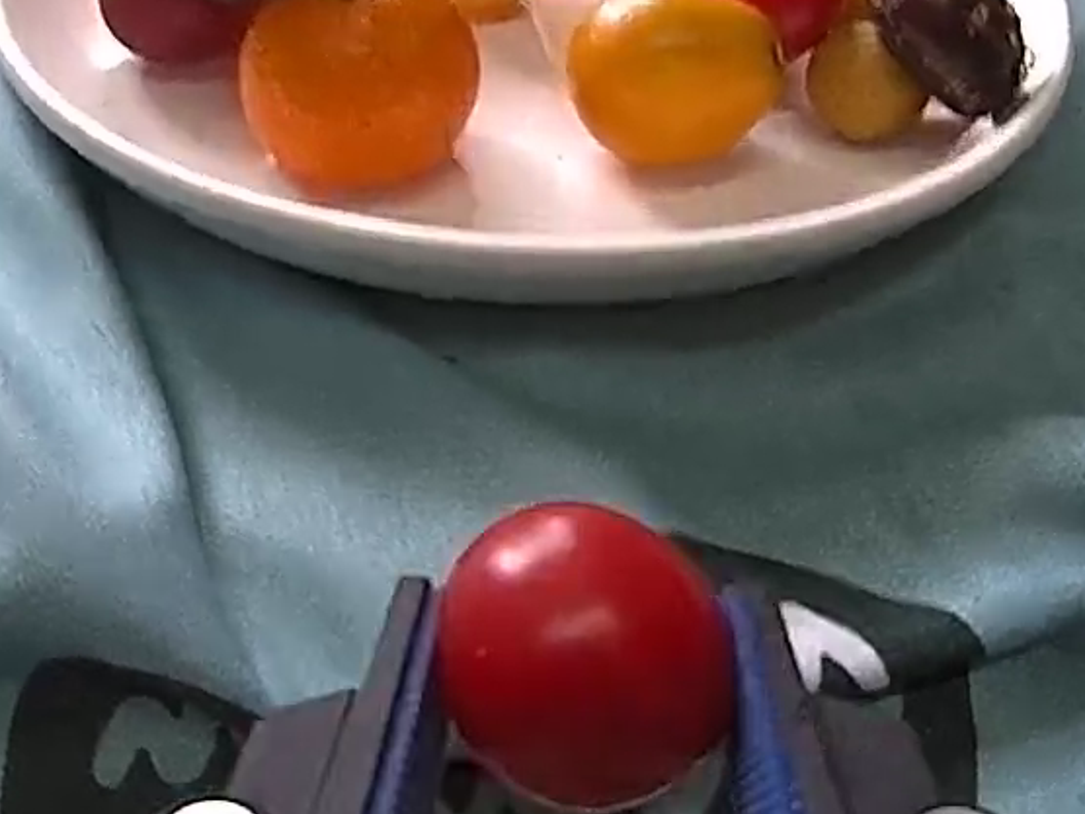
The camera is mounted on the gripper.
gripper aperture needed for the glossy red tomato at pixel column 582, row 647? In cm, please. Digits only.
2.8
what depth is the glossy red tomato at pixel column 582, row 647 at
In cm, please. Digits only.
10.6
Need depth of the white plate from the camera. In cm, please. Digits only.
18.2
